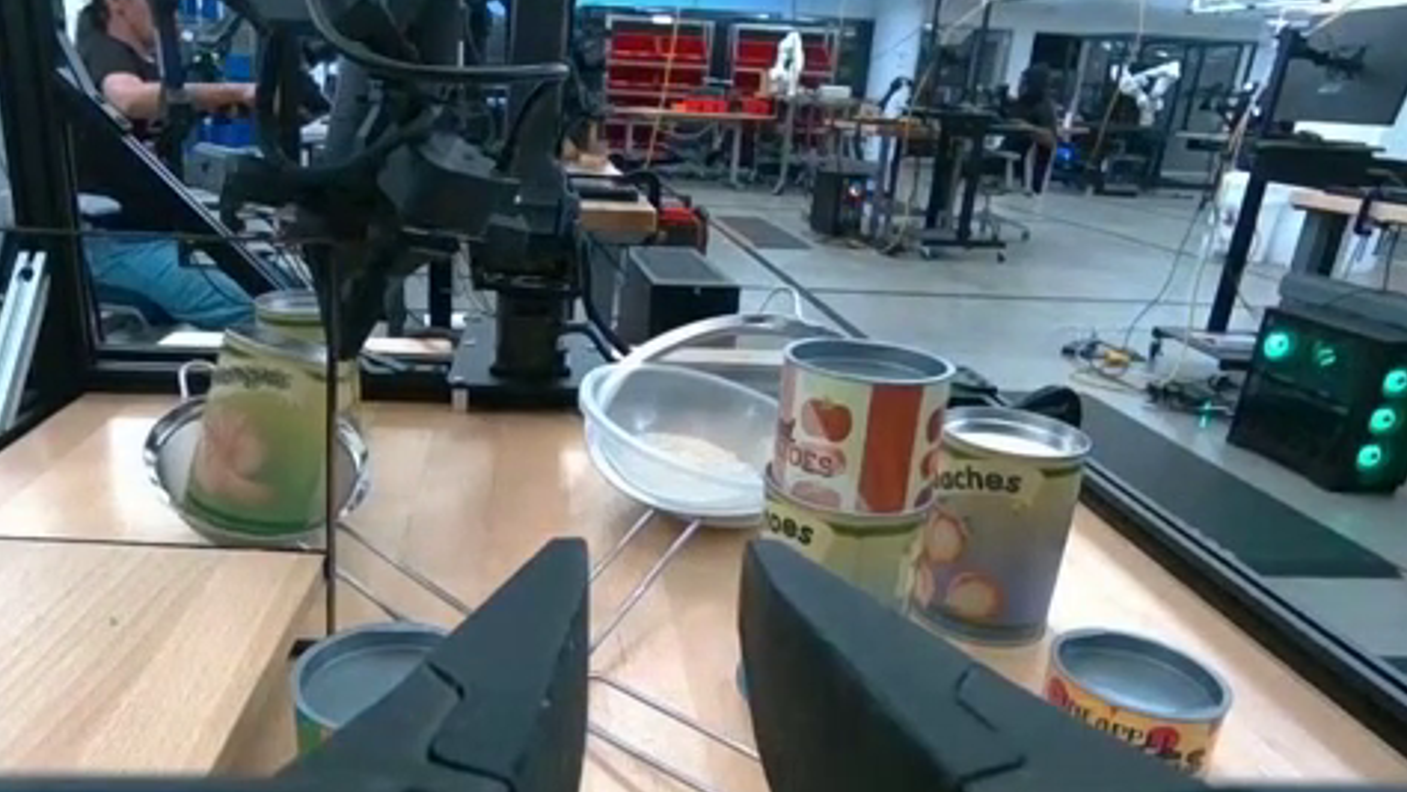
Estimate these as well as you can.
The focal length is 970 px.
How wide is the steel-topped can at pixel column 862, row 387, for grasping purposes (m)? Roughly 0.058 m.
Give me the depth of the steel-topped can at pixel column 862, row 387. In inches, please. Roughly 13.7 in.
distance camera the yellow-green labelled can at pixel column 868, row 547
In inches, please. Roughly 14.4 in.
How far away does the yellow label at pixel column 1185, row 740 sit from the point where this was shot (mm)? Roughly 364 mm.
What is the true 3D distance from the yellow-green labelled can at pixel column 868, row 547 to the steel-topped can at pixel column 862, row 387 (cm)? Roughly 6.3 cm.
